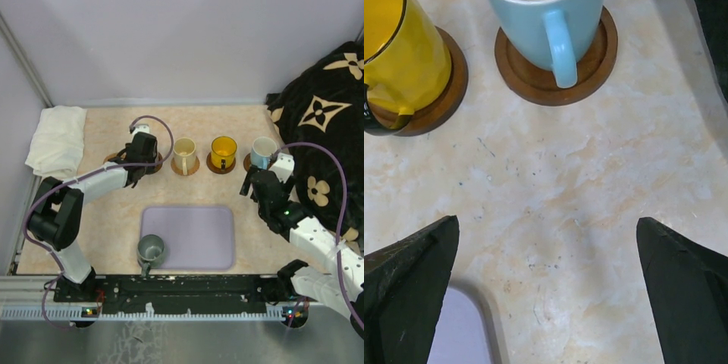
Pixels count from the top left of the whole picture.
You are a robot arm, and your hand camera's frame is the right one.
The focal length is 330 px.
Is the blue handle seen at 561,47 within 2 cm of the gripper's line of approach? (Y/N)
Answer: N
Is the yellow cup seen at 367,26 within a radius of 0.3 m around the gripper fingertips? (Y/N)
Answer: Y
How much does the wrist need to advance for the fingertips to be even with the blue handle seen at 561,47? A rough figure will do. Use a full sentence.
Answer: The forward distance from the fingertips along the tool axis to the blue handle seen at 561,47 is 4 in.
